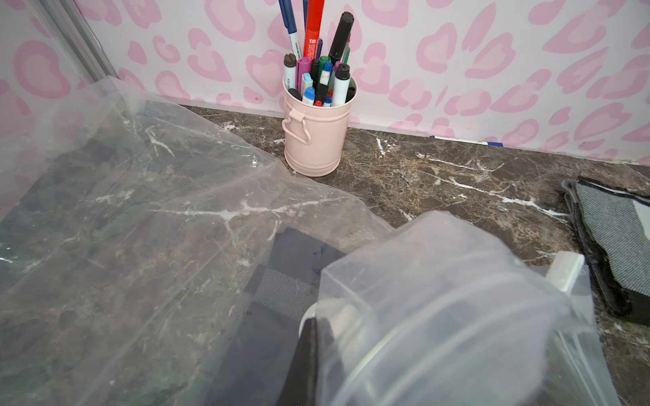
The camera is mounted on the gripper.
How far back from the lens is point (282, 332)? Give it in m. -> 0.238 m
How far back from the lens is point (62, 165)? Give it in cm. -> 31.6 cm
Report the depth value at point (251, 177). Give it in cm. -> 33.7 cm
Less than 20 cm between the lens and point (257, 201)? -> no
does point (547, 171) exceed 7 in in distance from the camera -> yes
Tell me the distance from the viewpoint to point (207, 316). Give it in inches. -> 9.4 in
